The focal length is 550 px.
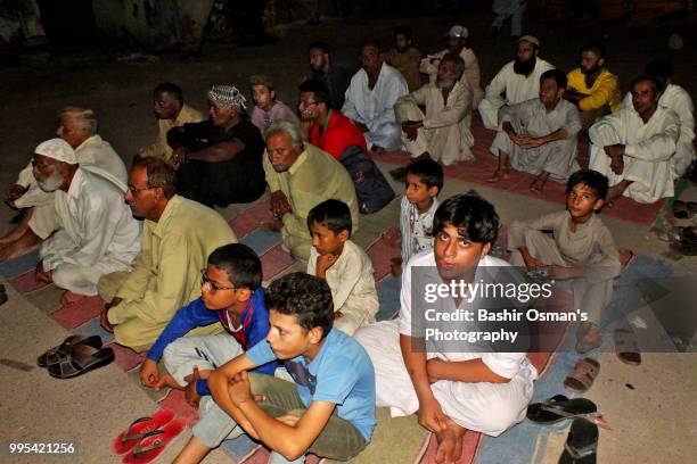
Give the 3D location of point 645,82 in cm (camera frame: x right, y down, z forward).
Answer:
(257, -130, 473)

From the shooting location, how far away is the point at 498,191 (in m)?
5.38

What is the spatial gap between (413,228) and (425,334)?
3.98 ft

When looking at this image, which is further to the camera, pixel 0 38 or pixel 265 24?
pixel 265 24

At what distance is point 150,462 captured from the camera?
9.38 feet

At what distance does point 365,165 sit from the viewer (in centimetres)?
490

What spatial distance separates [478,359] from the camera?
2.65 meters

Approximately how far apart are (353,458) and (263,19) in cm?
1228

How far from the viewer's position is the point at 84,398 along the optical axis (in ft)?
10.7

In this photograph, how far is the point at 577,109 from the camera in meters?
5.64

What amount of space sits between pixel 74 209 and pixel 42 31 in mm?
9736

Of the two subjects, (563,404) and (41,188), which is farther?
(41,188)

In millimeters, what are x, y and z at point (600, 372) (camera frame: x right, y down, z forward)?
(1527, 851, 3309)

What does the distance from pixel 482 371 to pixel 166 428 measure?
1.75 metres

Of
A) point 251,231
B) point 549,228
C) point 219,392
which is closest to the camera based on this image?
point 219,392

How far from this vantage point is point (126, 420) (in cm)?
311

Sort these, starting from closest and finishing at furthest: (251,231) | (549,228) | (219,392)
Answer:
(219,392) < (549,228) < (251,231)

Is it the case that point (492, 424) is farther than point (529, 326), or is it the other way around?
point (529, 326)

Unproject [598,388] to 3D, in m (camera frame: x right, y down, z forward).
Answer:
(1.47, 0.92, 3.20)

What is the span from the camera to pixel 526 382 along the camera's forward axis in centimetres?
282

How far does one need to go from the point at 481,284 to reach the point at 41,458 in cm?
249

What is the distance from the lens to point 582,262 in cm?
370

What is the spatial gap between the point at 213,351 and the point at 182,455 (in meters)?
0.61
